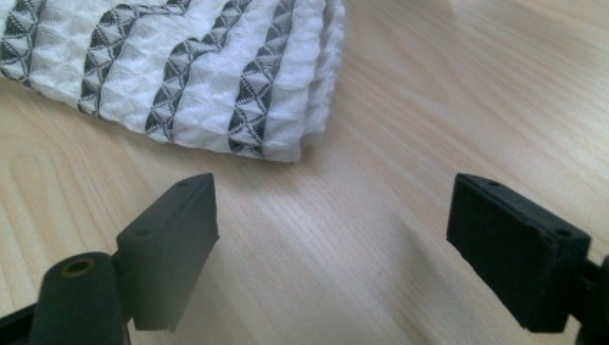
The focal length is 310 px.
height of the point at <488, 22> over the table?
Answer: Approx. 0.0 inches
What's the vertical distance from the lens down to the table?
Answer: Approx. 4.4 inches
